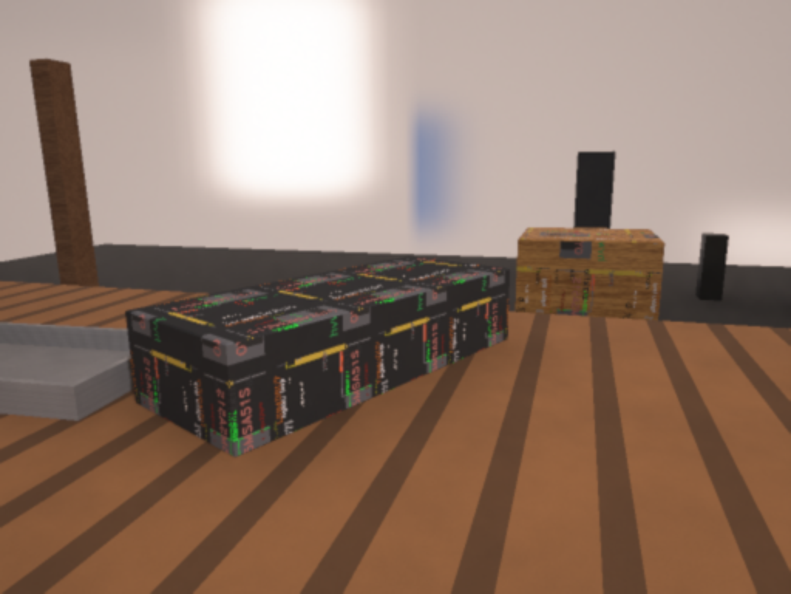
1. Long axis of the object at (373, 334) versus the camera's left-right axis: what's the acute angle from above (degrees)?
49°
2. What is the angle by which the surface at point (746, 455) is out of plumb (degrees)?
90°
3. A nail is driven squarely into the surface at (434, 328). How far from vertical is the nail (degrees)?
90°
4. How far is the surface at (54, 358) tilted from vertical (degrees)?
90°
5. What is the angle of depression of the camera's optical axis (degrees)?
13°
